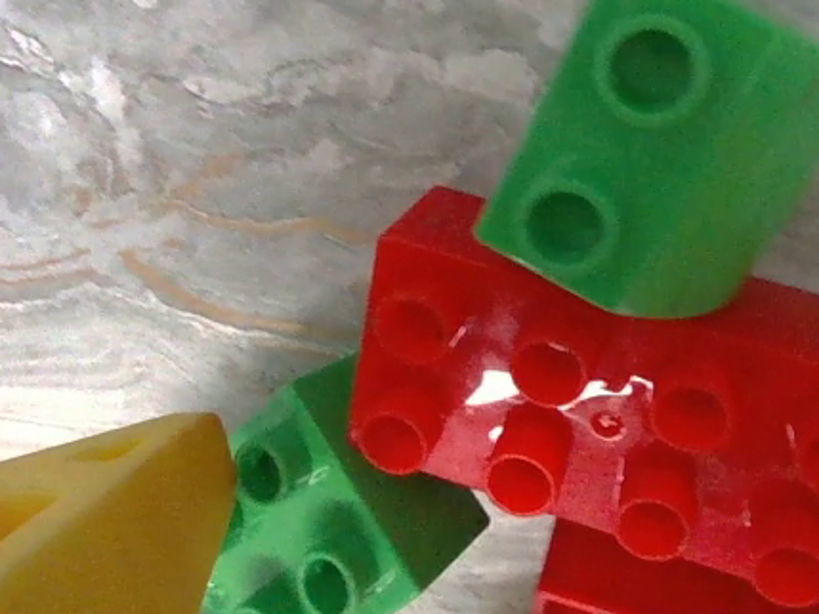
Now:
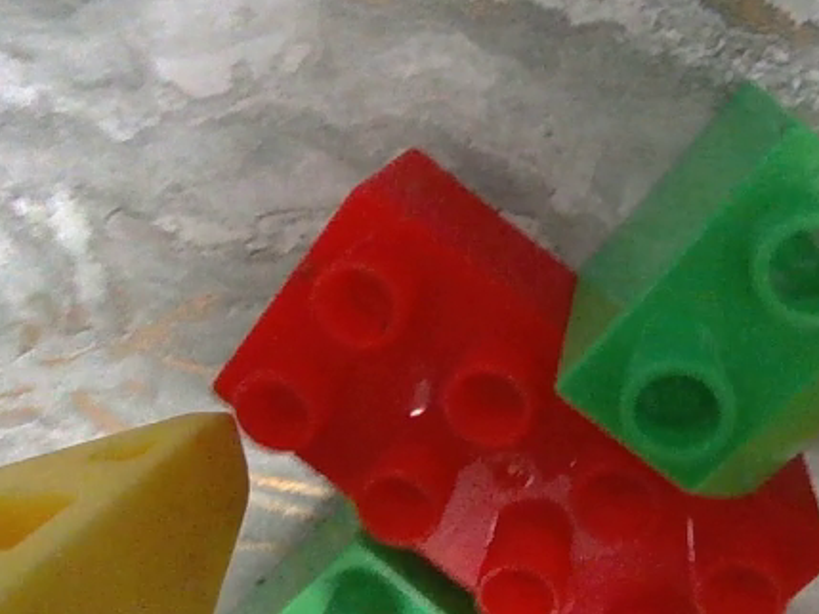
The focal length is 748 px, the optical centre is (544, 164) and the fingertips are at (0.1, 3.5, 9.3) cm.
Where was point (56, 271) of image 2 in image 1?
[99, 138]
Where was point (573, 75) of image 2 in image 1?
out of view
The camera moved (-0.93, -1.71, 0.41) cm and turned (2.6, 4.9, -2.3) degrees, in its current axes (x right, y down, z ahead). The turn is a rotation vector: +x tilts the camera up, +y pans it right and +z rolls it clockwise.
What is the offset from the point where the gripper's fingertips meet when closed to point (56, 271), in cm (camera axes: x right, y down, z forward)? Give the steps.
In image 1: (99, 138)
Lens distortion: small
With the camera's turn undone = (99, 138) rotated by (-2.6, -4.9, 2.3) degrees = (9, 151)
Parallax in y = 151 - 271 = -120 px
Pixels from centre = 151 - 164 = -13 px
Depth = (focal length × move down - pixels from centre × move ahead) / parallax = (748 × (-1.71) - (-13) × 0.41) / (-120) = (-1279.08 - (-5.33)) / (-120) = -1273.75 / (-120) = 10.6 cm
Right of the camera = (x - centre x) × depth / focal length = (56 - 544) × 10.6 / 748 = -6.9 cm
Down from the camera = (y - centre y) × depth / focal length = (271 - 164) × 10.6 / 748 = 1.5 cm
From the fingertips = (right, down, depth) - fingertips = (-6.9, 1.5, 10.6) - (0.1, 3.5, 9.3) = (-7.0, -2.0, 1.3) cm
If I closed now, would that point be between the fingertips? no
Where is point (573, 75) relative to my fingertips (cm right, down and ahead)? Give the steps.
In image 1: out of view, so can't triangulate
Depth ≈ 8.8 cm
Right of the camera = (x - centre x) × depth / focal length = (573 - 544) × 8.8 / 748 = 0.3 cm
Down from the camera = (y - centre y) × depth / focal length = (75 - 164) × 8.8 / 748 = -1.0 cm
From the fingertips = (right, down, depth) - fingertips = (0.3, -1.0, 8.8) - (0.1, 3.5, 9.3) = (0.2, -4.5, -0.5) cm
If I closed now, would that point be between the fingertips? no
